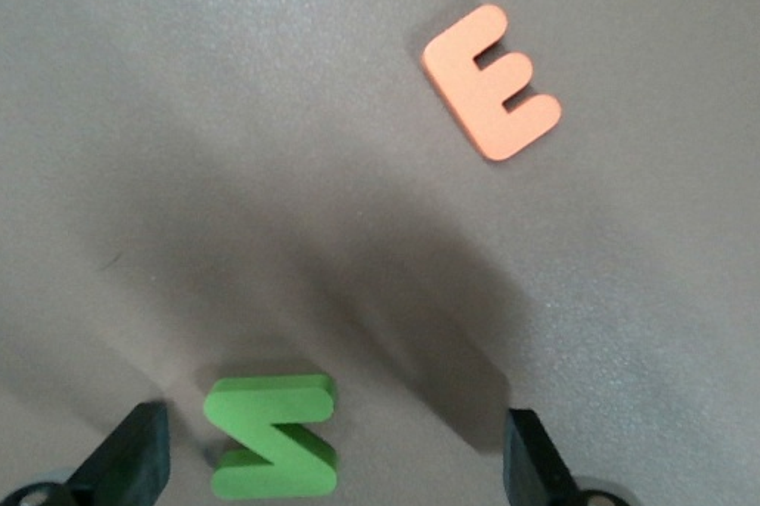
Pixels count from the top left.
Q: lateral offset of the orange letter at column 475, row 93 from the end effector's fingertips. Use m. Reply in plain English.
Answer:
About 0.034 m right.
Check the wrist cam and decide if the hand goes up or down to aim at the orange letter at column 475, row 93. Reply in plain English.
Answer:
The gripper should go up.
